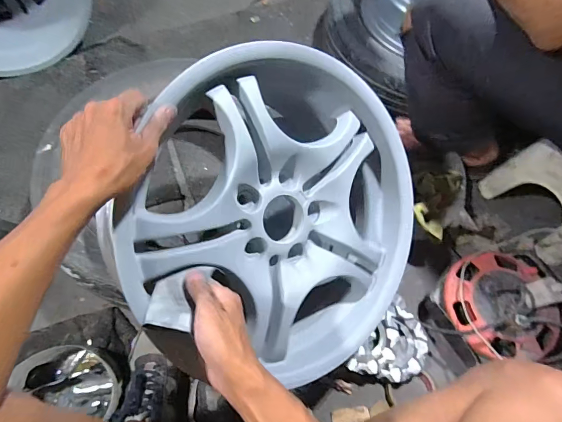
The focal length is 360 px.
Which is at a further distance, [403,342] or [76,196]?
[403,342]

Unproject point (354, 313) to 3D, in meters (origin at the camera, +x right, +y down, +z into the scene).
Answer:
(0.117, 0.165, 0.598)

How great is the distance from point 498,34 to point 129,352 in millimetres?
810

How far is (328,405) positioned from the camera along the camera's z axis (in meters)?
0.688

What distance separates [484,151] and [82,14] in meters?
1.037

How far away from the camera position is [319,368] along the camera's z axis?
55.8cm

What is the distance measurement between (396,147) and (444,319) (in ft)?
1.189

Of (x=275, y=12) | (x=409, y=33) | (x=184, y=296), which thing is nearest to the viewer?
(x=184, y=296)

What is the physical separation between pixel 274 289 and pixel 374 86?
59.0 centimetres

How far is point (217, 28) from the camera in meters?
1.050

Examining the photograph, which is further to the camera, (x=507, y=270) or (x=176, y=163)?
(x=176, y=163)

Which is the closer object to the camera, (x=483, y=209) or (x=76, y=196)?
(x=76, y=196)

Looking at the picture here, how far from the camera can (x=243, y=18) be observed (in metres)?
1.072

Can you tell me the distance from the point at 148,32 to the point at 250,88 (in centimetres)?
74.5

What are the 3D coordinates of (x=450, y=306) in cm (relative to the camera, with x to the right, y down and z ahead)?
(31.4, 17.7, 70.5)

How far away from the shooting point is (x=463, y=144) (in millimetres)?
830

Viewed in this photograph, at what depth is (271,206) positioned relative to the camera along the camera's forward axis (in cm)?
65.2

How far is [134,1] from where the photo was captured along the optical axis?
106.3 centimetres

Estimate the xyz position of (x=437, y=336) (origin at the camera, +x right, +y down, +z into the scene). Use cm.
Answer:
(30.8, 24.9, 75.1)

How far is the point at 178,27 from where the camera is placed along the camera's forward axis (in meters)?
1.039

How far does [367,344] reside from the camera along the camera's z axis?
0.723 metres

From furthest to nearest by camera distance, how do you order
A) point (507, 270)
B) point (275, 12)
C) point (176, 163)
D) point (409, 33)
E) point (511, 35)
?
point (275, 12) > point (176, 163) > point (507, 270) > point (409, 33) > point (511, 35)

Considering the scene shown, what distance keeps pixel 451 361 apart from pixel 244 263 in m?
0.495
